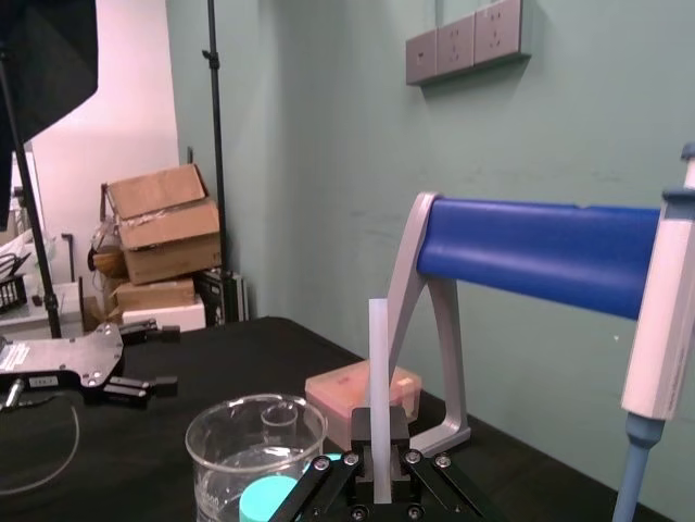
From the viewpoint of this photo, the spot at (184,152) is 2512 mm away.
The estimated depth of the spot at (636,256) from the camera is 253 mm.
The segment joining the spot at (297,472) and the spot at (158,252) has a length of 1755 mm.
